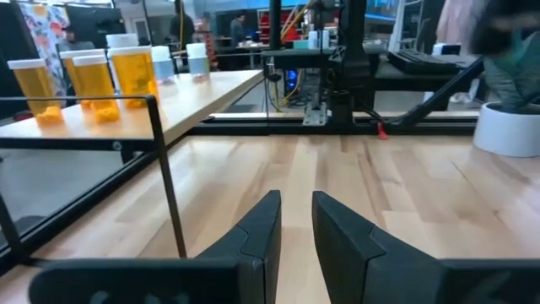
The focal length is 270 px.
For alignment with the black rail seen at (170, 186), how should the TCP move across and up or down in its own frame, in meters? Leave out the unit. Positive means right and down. [-0.098, 0.049]
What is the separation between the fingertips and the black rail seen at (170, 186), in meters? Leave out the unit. 0.156
